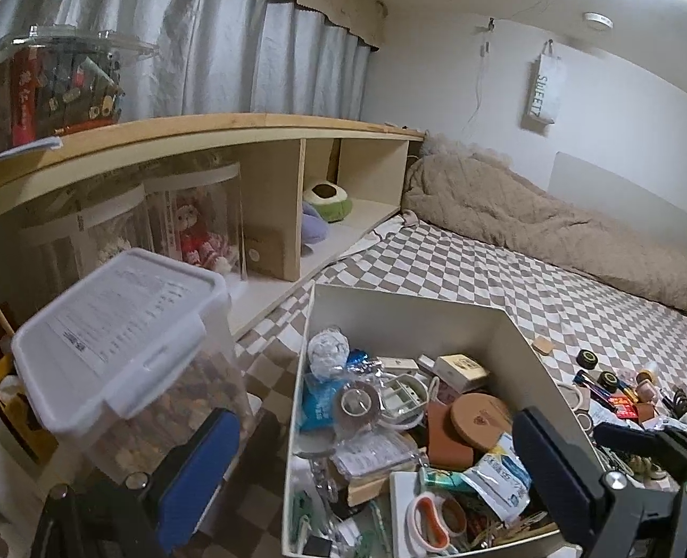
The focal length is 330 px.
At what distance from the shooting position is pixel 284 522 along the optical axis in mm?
141

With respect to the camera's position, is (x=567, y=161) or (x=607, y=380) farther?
(x=567, y=161)

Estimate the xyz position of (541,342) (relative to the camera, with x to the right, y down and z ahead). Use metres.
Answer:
(0.404, 0.121, 0.571)

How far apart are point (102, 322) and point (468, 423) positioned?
33.3 cm

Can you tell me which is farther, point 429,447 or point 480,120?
point 480,120

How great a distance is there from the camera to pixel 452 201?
3.480ft

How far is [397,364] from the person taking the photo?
39.1 cm

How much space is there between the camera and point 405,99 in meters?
1.29

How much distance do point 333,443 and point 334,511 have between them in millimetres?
69

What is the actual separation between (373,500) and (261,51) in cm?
96.5

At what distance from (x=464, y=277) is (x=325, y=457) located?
613 millimetres

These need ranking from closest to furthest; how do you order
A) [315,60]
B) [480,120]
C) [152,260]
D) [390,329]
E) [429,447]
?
[152,260] → [429,447] → [390,329] → [315,60] → [480,120]

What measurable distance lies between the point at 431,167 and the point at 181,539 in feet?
3.96

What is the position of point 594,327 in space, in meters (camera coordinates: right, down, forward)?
(0.623, 0.105, 0.636)

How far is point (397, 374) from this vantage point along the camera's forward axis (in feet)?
1.27

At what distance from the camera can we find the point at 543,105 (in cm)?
97.6

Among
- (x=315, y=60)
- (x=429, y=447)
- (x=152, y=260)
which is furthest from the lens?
(x=315, y=60)

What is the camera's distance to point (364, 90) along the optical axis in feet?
4.37

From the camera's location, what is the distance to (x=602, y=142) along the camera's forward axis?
0.98m

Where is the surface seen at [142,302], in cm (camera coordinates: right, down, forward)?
(-12.2, 1.0, 17.2)

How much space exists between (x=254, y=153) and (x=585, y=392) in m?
0.66

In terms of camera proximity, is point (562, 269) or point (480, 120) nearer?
point (562, 269)

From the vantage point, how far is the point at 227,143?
32.6cm
